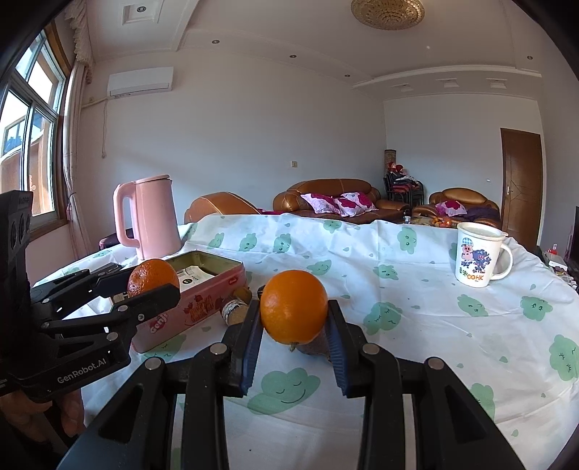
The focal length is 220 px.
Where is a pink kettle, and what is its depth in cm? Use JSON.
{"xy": [153, 217], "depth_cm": 49.3}
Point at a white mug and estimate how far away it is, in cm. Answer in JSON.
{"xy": [479, 245], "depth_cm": 26.5}
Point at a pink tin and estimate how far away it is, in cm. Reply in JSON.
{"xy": [203, 299], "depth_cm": 27.0}
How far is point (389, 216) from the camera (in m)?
3.003
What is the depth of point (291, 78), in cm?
268.6
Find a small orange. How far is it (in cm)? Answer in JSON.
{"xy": [294, 299], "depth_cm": 10.1}
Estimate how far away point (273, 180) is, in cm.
294.9
